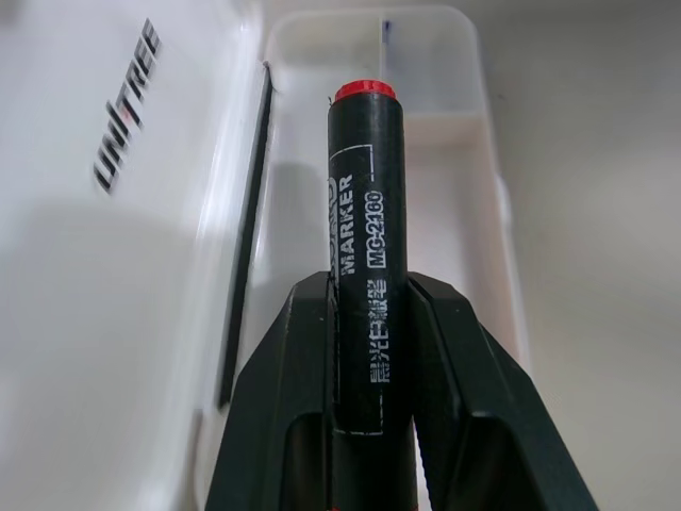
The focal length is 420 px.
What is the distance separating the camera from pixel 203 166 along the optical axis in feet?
0.46

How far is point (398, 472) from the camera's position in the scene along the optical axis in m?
0.08

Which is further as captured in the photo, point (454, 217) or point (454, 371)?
point (454, 217)

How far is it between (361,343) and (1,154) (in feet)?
0.25

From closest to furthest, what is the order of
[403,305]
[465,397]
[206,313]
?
[465,397] < [403,305] < [206,313]

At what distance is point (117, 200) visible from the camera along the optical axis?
103 mm

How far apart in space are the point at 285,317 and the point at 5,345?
0.170 feet

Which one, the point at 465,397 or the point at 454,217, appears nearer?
the point at 465,397

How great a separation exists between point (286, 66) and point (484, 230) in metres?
0.11

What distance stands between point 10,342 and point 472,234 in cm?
13.0

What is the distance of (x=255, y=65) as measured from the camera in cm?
17.2

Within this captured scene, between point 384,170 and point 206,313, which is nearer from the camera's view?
point 384,170

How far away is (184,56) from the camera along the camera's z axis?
13.6 centimetres

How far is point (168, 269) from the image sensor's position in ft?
0.39

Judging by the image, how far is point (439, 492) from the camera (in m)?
0.07

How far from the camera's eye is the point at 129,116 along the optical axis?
10.9 cm

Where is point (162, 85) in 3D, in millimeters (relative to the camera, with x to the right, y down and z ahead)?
(-53, -51, 123)

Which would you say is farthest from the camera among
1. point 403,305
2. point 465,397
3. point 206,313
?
point 206,313

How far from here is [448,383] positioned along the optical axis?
0.202 feet

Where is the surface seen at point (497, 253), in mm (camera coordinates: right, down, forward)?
(53, -1, 141)

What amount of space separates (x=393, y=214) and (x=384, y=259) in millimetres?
10

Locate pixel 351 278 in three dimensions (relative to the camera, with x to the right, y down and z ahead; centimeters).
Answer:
(0.2, 0.4, 8.7)
